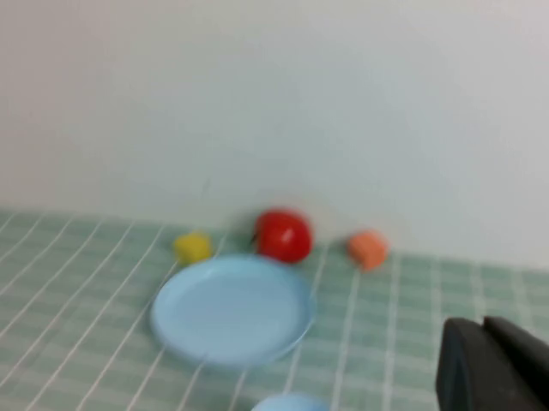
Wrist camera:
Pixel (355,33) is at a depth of 56.9 cm.
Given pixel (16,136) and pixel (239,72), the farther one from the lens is pixel (16,136).
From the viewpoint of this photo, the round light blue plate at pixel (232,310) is 62.3 cm away.
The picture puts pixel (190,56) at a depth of 62.6 cm.
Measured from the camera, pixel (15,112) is 73.1 cm away.
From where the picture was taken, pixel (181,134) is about 69.1 cm away.
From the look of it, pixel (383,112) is 61.2 cm from the camera.
